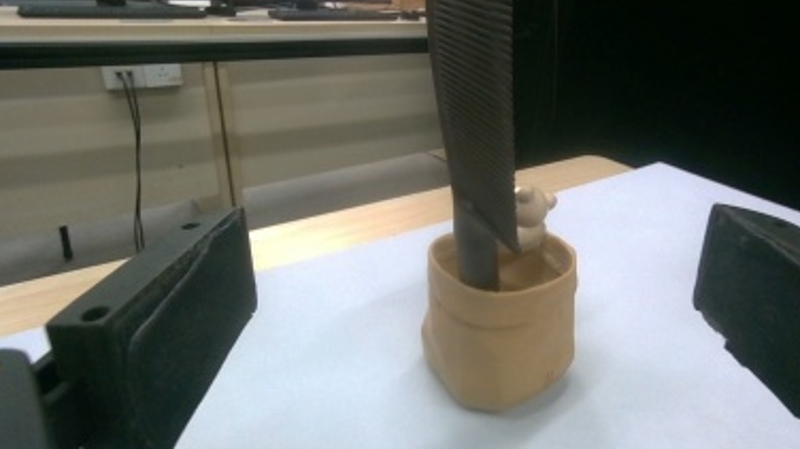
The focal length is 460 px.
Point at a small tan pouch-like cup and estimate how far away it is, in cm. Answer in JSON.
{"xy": [498, 335], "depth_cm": 21.1}
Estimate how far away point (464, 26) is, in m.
0.15
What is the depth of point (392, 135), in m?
1.67
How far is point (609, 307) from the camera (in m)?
0.32
